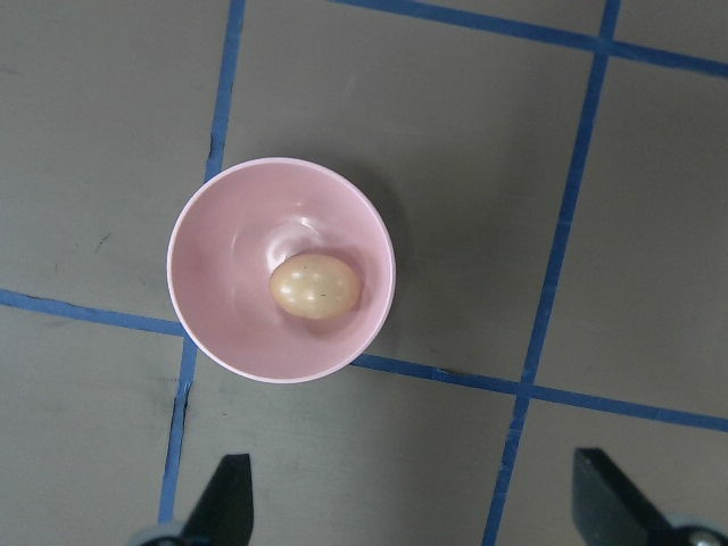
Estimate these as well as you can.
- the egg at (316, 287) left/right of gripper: left
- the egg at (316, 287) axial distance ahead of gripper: 17 cm
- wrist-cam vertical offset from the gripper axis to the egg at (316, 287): up: 3 cm
